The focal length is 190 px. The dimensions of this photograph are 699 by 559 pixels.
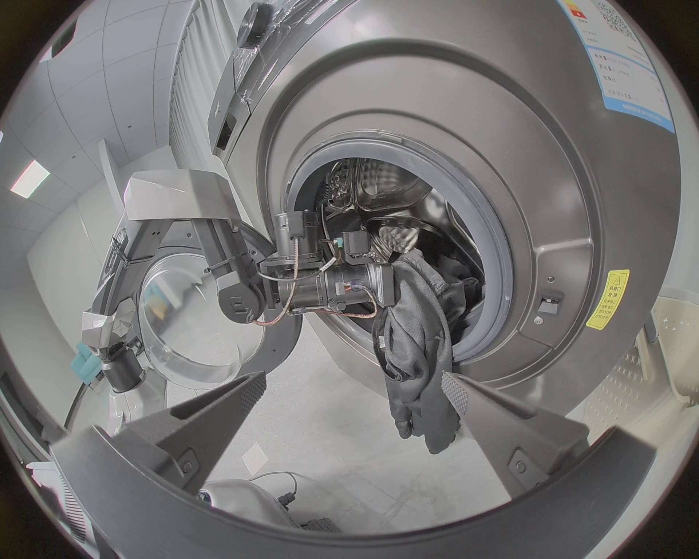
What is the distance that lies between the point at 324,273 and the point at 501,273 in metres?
0.178

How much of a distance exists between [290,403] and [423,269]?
680 millimetres

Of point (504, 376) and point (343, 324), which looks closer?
point (504, 376)

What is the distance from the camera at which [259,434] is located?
513 millimetres

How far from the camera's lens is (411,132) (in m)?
0.111

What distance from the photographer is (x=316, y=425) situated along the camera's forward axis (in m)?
0.507

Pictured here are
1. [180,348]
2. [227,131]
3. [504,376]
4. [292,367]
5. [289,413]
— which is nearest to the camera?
[504,376]

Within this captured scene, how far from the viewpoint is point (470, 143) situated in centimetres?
9.2

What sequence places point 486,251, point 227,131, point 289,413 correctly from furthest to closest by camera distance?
point 289,413, point 227,131, point 486,251

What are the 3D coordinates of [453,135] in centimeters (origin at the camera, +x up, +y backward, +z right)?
(9.4, -9.5, 6.8)

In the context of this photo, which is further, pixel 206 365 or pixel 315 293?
pixel 206 365

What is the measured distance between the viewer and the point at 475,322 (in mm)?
219

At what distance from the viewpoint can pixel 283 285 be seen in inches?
8.55

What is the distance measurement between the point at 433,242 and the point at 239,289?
43.1cm

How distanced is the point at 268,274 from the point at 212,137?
1.111ft

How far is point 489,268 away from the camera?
0.129 meters

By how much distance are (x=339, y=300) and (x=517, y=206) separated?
196 mm

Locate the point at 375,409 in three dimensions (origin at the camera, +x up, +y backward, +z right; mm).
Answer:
(-396, -499, 76)

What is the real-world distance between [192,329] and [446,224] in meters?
0.625

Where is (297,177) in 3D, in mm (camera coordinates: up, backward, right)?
(124, -209, -64)

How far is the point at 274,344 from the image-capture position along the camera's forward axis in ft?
1.324

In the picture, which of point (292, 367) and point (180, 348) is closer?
point (180, 348)

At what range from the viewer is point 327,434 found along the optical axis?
471mm
